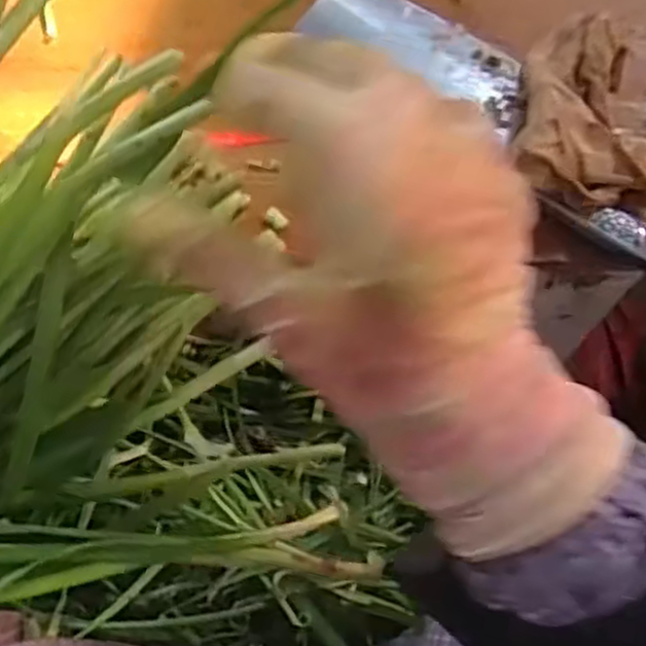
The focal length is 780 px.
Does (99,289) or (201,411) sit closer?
(99,289)

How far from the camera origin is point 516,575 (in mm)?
239

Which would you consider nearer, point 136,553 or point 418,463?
point 418,463

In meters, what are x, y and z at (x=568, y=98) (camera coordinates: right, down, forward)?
(0.165, -0.150, 0.568)

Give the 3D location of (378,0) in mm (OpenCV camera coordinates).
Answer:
(40, -241, 632)

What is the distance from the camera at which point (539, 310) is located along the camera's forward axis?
634mm

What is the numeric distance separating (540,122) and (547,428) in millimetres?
359

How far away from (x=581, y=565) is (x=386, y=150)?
0.438 feet

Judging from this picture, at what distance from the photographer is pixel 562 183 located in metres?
0.538

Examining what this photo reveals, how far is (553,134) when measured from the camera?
1.779 ft

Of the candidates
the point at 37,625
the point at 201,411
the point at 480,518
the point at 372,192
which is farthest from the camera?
the point at 201,411

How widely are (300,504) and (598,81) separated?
36.3 centimetres

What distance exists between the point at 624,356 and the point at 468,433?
2.140 feet

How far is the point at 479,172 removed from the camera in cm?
23.5

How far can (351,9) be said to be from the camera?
62.4 cm

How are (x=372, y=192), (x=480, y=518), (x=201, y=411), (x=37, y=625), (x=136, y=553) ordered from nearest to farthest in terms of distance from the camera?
(x=372, y=192), (x=480, y=518), (x=136, y=553), (x=37, y=625), (x=201, y=411)

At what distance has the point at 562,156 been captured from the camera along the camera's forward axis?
1.751 feet

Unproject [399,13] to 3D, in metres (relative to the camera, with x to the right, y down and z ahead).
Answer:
(0.056, -0.229, 0.628)

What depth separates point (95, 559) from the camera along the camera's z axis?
265 mm

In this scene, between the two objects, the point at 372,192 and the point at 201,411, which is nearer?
the point at 372,192

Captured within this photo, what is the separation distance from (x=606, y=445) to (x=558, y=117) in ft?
1.178

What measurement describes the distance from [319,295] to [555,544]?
0.338ft

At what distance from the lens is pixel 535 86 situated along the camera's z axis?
1.894ft
